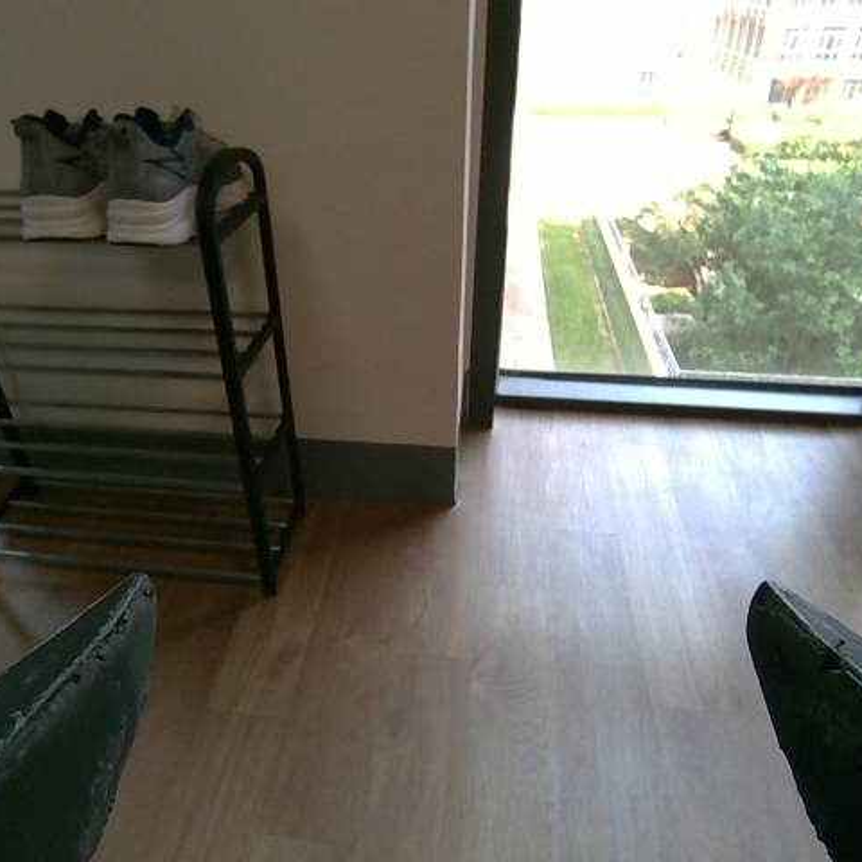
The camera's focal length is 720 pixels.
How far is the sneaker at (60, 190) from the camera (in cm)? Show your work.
True size ~ 13.5 cm
Edge pixels: (60, 114), (60, 237)
Size in pixels = 237 - 114 = 123 px
Depth = focal length * true size / size in pixels = 720 * 13.5 / 123 = 79.0 cm
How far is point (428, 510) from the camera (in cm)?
117.1
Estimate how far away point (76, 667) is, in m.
0.078
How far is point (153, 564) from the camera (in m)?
1.075
